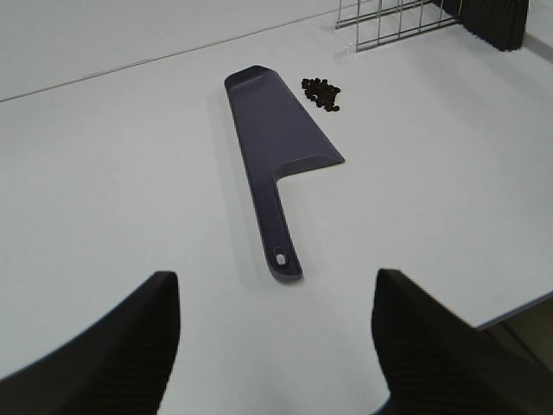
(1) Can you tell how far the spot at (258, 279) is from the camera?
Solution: Approximately 41.3 centimetres
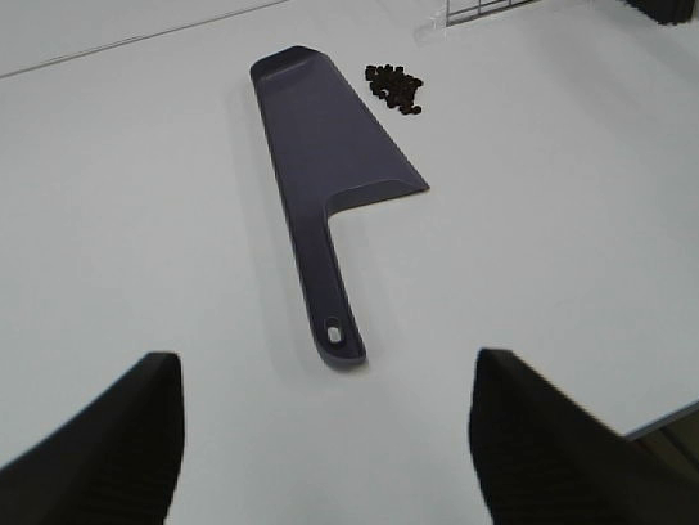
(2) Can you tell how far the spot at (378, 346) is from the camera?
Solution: Approximately 42.1 centimetres
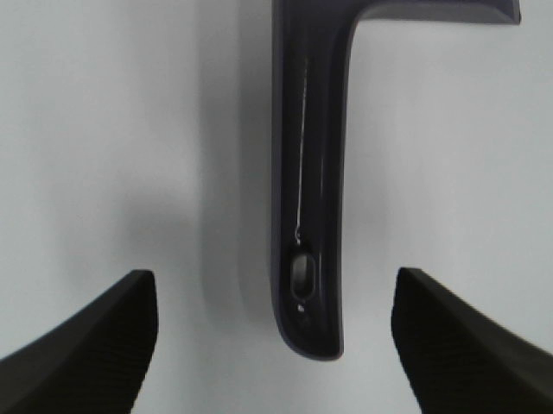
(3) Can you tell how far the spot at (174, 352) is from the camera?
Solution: Approximately 19.4 centimetres
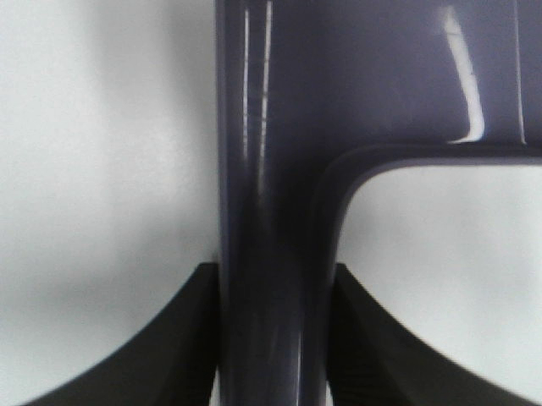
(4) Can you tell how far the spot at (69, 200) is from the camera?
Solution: Approximately 11.8 centimetres
